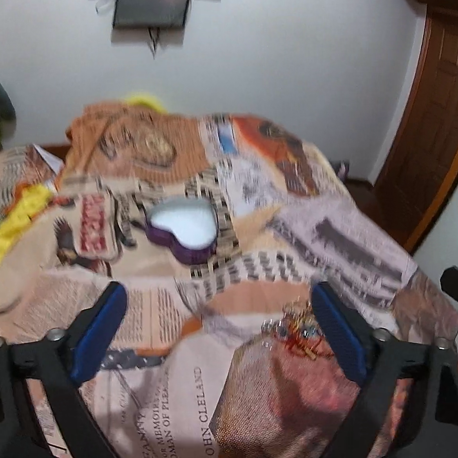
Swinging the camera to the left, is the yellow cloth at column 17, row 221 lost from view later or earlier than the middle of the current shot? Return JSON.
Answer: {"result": "later"}
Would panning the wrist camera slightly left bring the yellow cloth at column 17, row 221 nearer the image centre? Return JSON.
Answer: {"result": "yes"}
